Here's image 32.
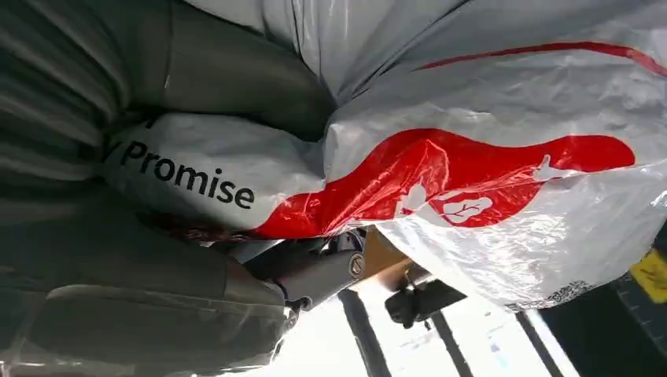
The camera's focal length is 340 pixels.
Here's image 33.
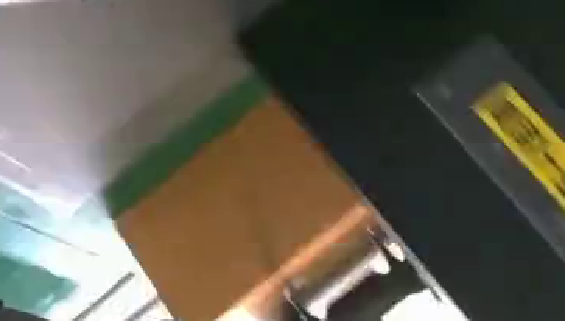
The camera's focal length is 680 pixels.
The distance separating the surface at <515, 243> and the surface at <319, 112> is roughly 11.8 cm.
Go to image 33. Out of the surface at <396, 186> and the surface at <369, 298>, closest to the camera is the surface at <396, 186>.
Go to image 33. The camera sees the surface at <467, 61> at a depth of 34.4 cm.
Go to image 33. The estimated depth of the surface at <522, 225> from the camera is 31.4 cm.
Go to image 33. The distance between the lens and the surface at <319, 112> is 35.7 cm.
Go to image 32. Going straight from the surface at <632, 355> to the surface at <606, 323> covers 2.0 cm.
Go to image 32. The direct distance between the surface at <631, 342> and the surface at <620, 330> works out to 0.8 cm.
